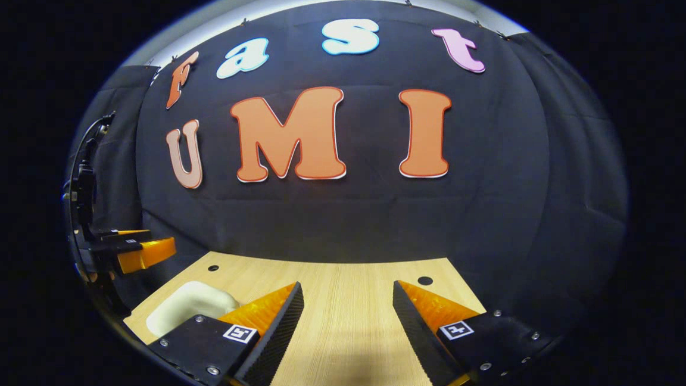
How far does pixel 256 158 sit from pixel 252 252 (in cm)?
45.3

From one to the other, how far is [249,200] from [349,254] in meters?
0.424

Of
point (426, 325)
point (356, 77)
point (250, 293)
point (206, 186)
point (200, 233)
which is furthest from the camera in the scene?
point (200, 233)

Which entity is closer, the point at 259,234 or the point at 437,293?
the point at 437,293

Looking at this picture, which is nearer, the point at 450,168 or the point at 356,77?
the point at 356,77

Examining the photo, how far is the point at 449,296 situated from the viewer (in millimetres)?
444

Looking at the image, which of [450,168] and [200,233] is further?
[200,233]

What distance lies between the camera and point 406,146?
0.518m

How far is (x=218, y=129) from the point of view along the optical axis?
1.700 feet

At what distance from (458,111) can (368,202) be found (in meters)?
0.453

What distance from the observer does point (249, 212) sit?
0.632 m

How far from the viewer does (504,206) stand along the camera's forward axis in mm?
552

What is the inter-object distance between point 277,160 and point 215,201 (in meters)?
0.342

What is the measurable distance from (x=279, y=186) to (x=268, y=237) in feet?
0.815

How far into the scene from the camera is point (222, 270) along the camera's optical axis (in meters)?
0.625

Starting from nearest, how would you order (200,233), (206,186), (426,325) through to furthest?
(426,325)
(206,186)
(200,233)

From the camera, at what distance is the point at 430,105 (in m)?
0.471

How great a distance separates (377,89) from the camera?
46.5cm

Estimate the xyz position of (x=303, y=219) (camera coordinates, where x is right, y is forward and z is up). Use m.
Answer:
(-0.130, 0.625, -0.099)

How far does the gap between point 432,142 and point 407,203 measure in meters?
0.231

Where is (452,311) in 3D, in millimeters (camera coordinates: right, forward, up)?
(67, 80, -80)

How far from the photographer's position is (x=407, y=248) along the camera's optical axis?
2.124 ft

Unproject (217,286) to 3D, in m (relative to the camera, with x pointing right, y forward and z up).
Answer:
(-0.469, 0.514, -0.381)
